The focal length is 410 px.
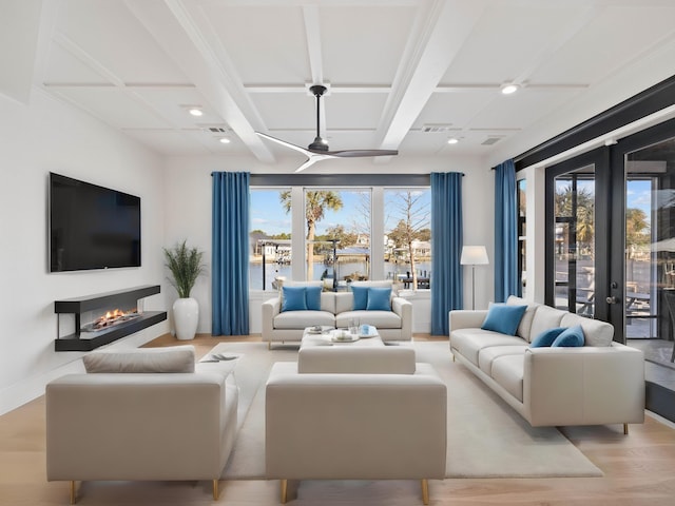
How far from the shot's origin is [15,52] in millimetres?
2822

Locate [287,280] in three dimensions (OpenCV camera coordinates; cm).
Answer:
(-80, 45, 654)

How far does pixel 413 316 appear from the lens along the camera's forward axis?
21.9 feet

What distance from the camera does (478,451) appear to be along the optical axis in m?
2.67

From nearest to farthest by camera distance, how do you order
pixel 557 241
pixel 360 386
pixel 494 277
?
pixel 360 386, pixel 557 241, pixel 494 277

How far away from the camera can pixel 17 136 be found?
3518 millimetres

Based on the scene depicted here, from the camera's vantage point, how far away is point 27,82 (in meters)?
3.29

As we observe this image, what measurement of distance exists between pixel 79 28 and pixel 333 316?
4095 millimetres

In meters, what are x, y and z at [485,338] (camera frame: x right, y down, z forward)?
(1.51, 0.87, 4.14)

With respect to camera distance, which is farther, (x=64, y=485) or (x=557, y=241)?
(x=557, y=241)

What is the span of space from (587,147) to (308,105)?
2.86 m

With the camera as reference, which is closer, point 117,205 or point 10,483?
point 10,483

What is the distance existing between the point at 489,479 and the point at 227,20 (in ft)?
10.8

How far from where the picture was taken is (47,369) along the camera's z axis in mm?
3902

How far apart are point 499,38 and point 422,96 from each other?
0.87 meters

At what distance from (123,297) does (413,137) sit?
4153 millimetres

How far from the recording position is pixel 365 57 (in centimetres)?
321

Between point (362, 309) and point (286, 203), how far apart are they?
222 cm

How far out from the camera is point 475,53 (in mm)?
3135

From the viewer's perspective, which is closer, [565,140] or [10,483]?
[10,483]

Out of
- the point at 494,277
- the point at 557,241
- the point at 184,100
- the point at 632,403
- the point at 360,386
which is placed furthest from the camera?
the point at 494,277

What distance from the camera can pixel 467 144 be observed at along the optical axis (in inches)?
234

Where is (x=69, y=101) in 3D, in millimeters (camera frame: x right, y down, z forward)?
(-2698, -1521, 4094)
